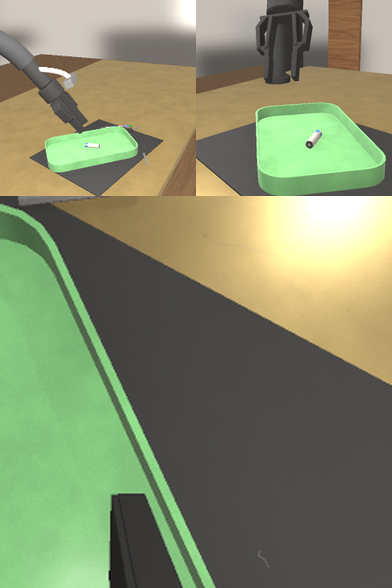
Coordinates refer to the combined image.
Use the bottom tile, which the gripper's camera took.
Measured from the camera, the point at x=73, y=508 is 24.7 cm away.
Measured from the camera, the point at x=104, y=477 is 25.4 cm away.
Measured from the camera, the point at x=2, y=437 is 25.4 cm away.
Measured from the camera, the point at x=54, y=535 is 24.2 cm away.
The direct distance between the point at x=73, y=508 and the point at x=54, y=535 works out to 1.4 cm.
